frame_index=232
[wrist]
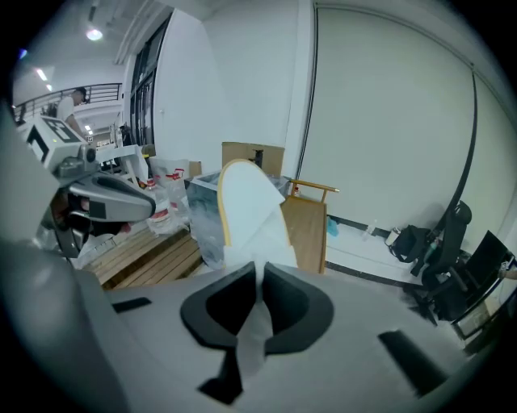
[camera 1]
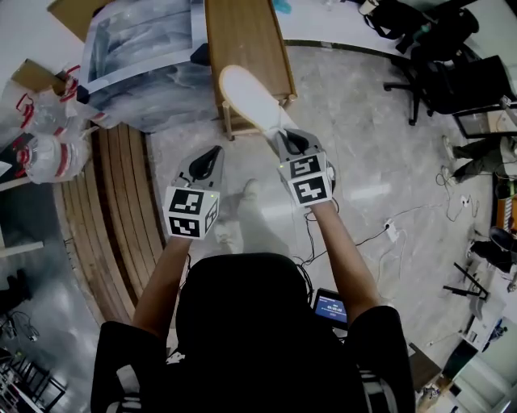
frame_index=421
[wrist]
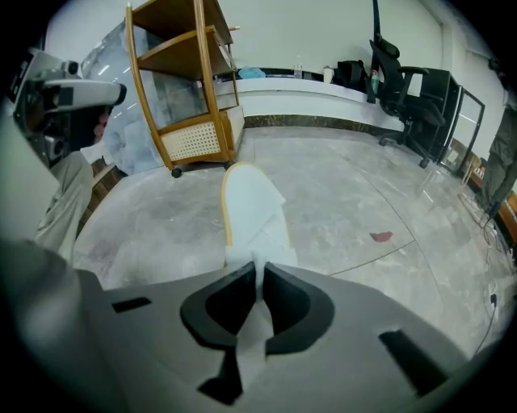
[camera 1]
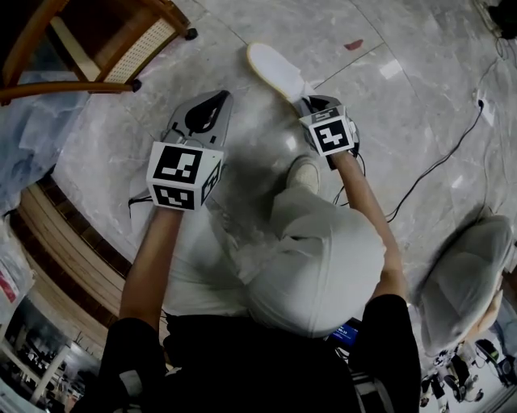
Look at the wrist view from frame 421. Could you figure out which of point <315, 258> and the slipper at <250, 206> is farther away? I'd go with point <315, 258>.
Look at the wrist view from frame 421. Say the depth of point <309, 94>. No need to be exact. 75cm or so.
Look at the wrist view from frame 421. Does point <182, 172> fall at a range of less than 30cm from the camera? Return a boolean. False
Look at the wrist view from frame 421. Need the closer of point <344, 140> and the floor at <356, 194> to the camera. The floor at <356, 194>.
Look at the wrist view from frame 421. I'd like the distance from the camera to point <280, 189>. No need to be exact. Estimated at 34cm.
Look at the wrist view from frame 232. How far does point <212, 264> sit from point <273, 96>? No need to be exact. I get 146cm.
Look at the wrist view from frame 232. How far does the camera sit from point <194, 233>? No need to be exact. Around 113cm.
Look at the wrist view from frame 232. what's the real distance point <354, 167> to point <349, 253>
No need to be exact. Close to 76cm.
